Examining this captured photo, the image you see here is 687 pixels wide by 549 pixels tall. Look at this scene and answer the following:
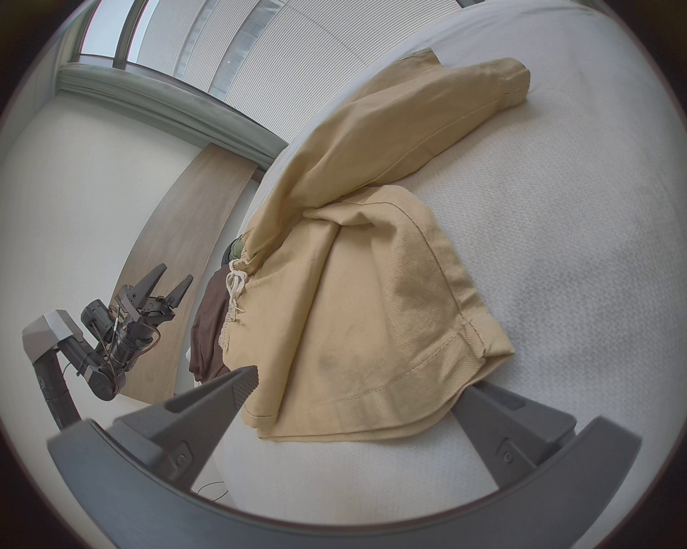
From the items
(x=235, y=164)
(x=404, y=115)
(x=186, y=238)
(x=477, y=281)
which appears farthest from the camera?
(x=235, y=164)

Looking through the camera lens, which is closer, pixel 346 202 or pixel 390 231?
pixel 390 231

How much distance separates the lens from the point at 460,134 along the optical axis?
8.9 cm

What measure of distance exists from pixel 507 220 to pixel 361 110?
115 millimetres

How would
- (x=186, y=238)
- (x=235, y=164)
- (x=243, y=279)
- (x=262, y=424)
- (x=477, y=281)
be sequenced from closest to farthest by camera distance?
(x=477, y=281)
(x=262, y=424)
(x=243, y=279)
(x=186, y=238)
(x=235, y=164)

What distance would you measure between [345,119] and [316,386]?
0.648ft

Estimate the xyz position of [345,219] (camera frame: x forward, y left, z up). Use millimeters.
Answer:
(136, -1, 41)

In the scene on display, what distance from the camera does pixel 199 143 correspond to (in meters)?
0.908

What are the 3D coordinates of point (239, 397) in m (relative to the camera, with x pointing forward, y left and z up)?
(0.069, 0.048, -0.057)

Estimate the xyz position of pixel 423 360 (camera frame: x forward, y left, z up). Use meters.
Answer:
(0.072, -0.035, -0.037)

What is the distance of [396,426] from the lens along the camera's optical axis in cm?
6.9

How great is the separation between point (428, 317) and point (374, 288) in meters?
0.040

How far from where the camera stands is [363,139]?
10.9 cm

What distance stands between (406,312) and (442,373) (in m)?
0.030

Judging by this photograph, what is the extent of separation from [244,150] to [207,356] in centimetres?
125.5

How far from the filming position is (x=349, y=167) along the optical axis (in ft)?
0.417

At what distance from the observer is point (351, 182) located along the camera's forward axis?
0.137 meters

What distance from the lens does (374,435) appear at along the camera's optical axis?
7.4 cm

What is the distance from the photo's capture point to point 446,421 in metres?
0.061

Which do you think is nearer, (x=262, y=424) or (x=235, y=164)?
(x=262, y=424)

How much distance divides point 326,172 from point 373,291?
0.102m

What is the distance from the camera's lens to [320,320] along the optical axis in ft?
0.450

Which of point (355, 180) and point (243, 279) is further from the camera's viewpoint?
point (243, 279)
